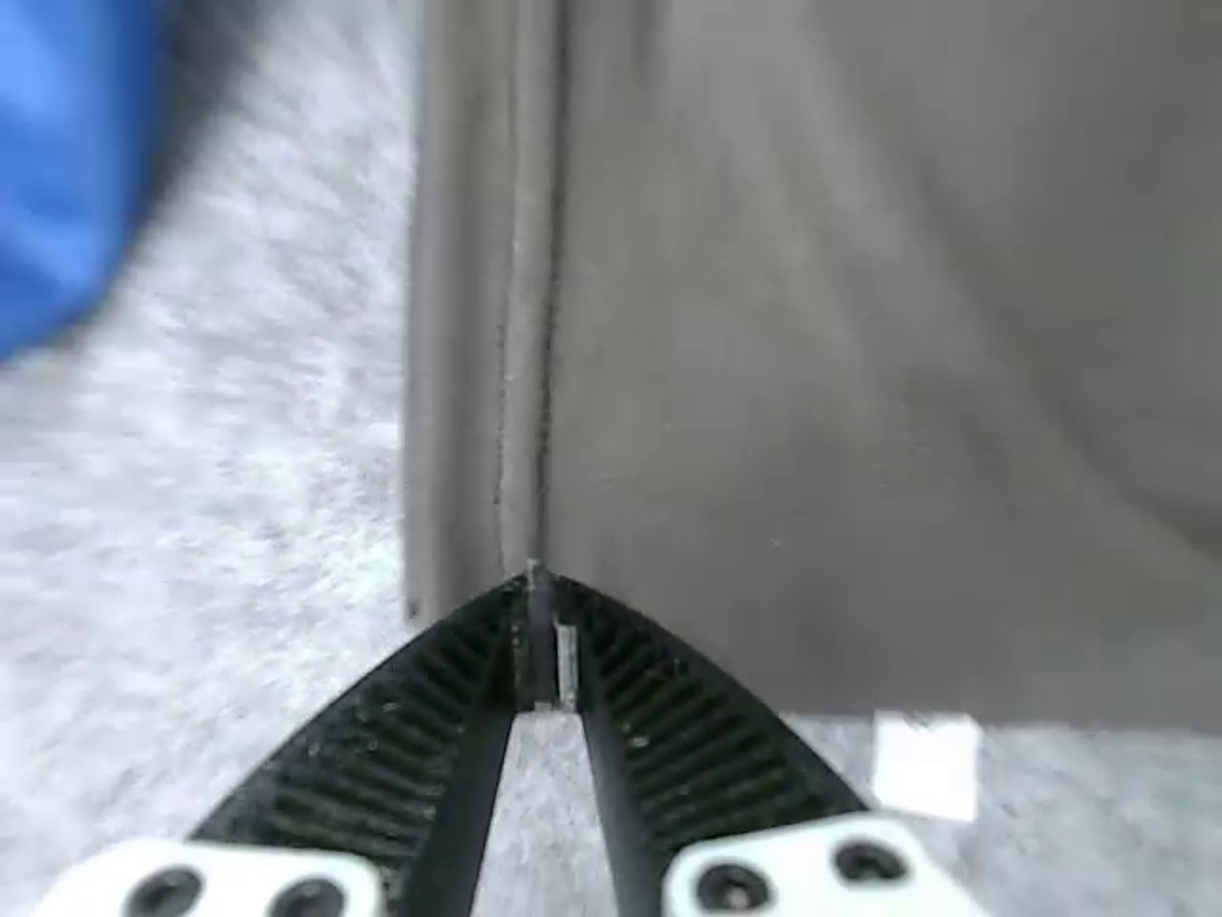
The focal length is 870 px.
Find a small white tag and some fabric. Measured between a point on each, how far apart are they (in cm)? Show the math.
Small white tag: pixel (927, 755), depth ≈ 15.0 cm
Fabric: pixel (863, 276), depth ≈ 12.9 cm
Gap in the image plane ≈ 8.0 cm
Depth gap = 15.0 - 12.9 = 2.1 cm
Total distance = √(gap in the image plane² + depth gap²) = √(8.0² + 2.1²) = 8.3 cm
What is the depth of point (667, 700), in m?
0.097
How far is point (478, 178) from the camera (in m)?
0.126
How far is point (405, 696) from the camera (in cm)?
9.7
